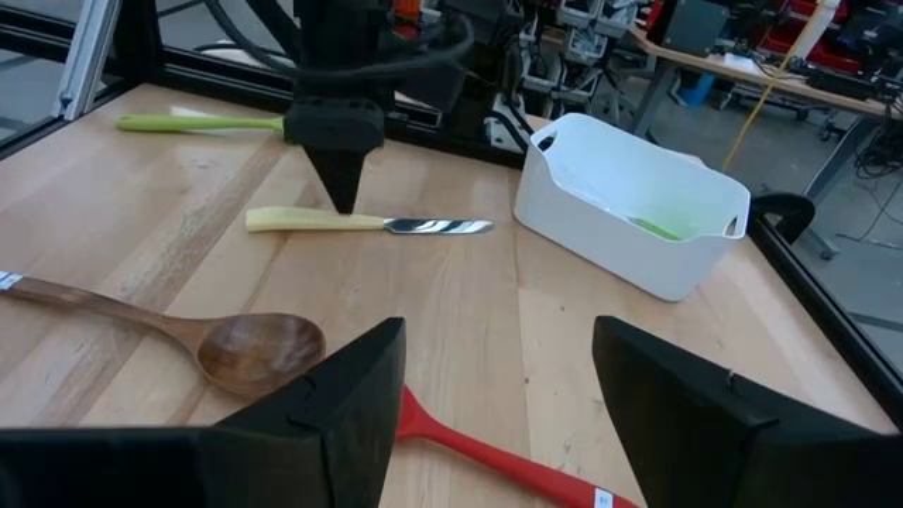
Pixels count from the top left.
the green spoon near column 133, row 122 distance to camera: 42 cm
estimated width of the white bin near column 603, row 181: 18 cm
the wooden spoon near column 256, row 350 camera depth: 26 cm
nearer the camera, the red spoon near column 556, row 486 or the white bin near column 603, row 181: The red spoon
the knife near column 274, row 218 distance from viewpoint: 36 cm
